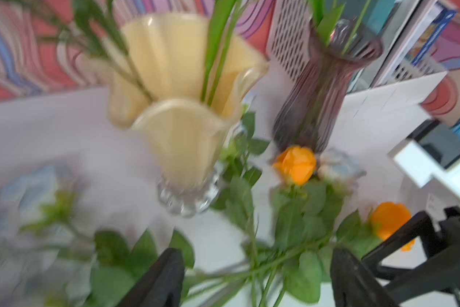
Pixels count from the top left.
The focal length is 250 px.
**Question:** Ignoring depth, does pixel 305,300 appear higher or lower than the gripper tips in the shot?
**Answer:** Lower.

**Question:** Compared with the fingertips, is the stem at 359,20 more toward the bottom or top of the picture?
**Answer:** Top.

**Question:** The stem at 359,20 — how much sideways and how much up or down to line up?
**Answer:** Right by 14.0cm and up by 5.6cm.

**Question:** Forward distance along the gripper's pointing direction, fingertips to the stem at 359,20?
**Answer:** 28.7cm.

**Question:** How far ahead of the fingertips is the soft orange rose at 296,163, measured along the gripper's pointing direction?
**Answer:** 25.1cm.

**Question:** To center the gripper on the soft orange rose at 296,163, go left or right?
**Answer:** Right.

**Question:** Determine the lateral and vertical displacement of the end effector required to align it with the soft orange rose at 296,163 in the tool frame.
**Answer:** Right by 6.5cm and down by 13.4cm.

